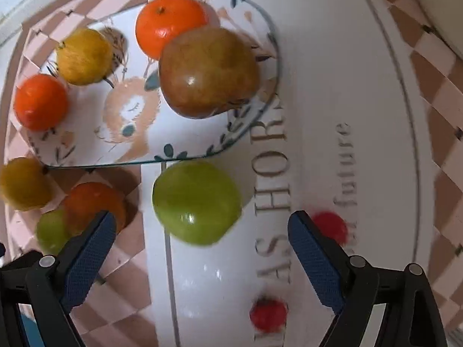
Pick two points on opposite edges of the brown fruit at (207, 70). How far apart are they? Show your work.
Actual size ≈ 6.0 cm
Opposite edges: (160, 86), (254, 55)
Apparent size = sqrt((254 - 160)^2 + (86 - 55)^2) = 99 px
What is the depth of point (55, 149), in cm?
21.2
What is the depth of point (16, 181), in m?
0.183
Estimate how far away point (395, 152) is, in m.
0.141
